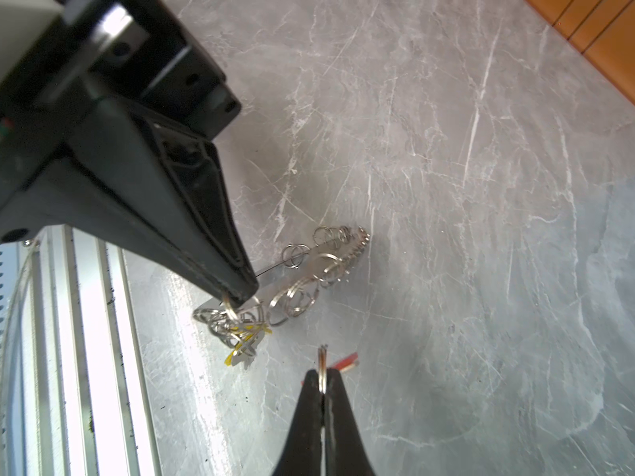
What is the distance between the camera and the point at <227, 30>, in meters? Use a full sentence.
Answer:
Measured from the camera, the point at <227, 30> is 0.396 m away.
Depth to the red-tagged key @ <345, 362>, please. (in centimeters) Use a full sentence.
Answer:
The distance from the camera to the red-tagged key @ <345, 362> is 24.7 cm.
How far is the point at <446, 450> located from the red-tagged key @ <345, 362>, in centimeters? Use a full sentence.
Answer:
The direct distance between the point at <446, 450> and the red-tagged key @ <345, 362> works out to 10.8 cm.
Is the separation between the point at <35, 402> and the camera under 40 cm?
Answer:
yes
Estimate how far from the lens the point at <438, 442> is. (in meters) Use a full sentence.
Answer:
In camera coordinates, the point at <438, 442> has a depth of 0.233 m.
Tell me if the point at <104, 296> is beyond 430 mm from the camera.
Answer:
no
